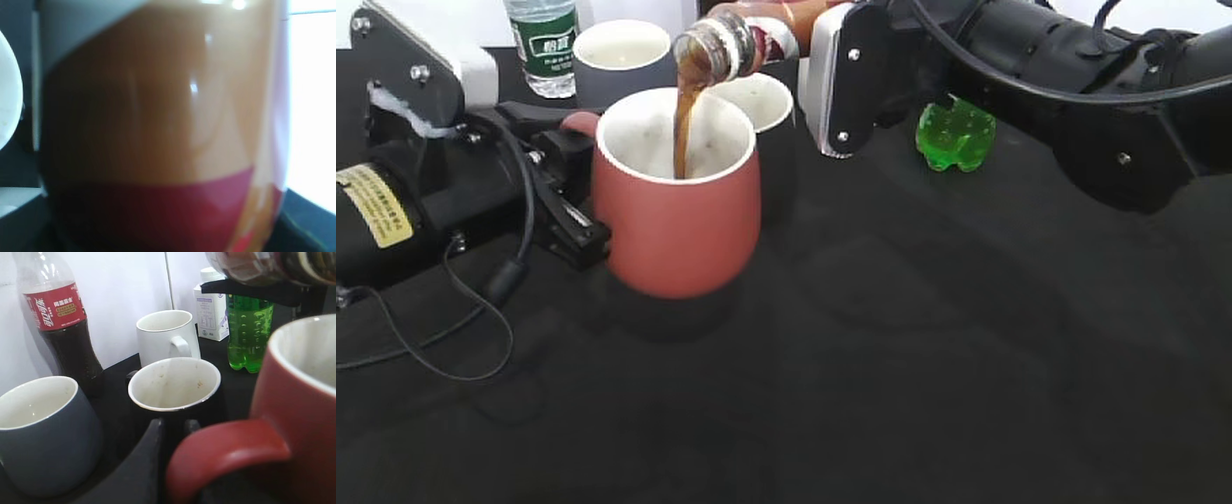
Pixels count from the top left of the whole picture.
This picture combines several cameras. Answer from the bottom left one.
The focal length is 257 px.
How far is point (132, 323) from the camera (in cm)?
45.4
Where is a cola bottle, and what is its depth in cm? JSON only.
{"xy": [66, 330], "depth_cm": 30.9}
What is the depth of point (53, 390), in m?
0.264
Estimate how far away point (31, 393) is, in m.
0.259
